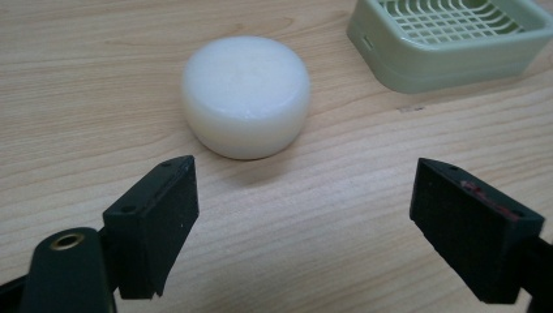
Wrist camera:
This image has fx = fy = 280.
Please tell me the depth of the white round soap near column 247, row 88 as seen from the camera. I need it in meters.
0.133 m or so.

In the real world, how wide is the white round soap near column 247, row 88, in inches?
2.4 in, roughly.

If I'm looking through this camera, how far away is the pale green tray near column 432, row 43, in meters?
Around 0.169 m.

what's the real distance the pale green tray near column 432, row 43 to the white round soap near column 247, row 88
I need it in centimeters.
Straight line: 11.9 cm.

